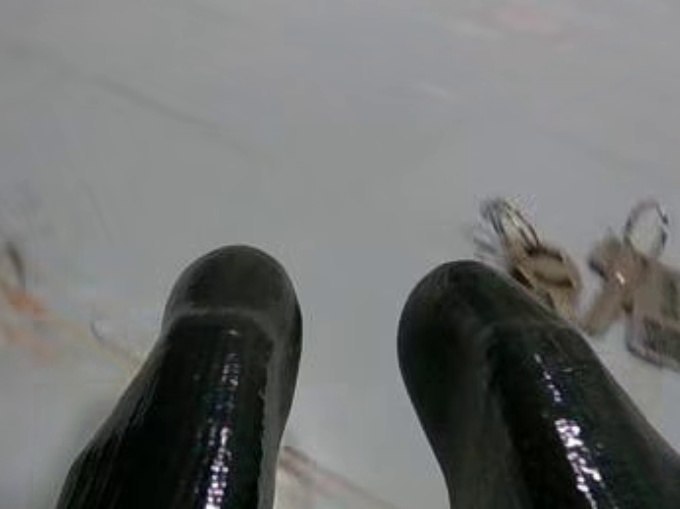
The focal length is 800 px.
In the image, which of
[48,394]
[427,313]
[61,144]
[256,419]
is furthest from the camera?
[61,144]

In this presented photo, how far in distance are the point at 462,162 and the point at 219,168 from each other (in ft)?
0.30

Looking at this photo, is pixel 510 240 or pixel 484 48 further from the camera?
pixel 484 48

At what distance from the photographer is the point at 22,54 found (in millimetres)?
295

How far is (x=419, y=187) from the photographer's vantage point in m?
0.27

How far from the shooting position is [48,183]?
22.3cm

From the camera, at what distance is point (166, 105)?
28.2cm

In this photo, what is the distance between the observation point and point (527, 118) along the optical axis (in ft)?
1.13

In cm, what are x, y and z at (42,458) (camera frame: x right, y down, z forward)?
(-5.6, 3.8, 14.8)

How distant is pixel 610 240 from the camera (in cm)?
26.4

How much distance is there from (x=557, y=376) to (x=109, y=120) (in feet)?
0.73

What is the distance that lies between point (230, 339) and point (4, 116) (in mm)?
207

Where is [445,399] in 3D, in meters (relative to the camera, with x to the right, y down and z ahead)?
(0.012, 0.016, 0.090)

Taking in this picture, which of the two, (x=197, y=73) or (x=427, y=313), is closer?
(x=427, y=313)

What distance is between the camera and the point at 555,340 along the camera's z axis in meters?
0.08

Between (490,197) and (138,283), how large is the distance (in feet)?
0.42

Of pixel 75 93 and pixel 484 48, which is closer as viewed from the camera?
pixel 75 93

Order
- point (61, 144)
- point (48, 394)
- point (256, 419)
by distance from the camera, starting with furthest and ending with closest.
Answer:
point (61, 144) → point (48, 394) → point (256, 419)

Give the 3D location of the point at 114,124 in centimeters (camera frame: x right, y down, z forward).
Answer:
(-7.5, -4.3, 26.2)

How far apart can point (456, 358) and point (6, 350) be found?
0.12 m

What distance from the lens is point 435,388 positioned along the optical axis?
95mm

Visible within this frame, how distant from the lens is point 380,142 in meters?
0.29

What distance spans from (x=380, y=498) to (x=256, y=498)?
0.324 feet
